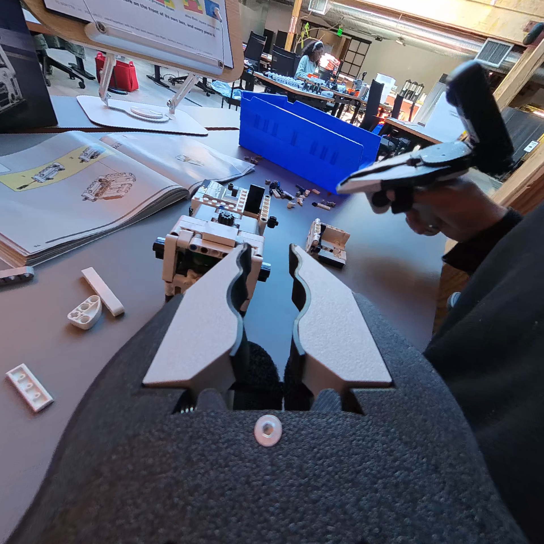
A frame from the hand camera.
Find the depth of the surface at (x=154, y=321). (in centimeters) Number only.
8.2
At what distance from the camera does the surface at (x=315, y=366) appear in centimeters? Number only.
6.9
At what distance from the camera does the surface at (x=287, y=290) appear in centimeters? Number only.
24.8
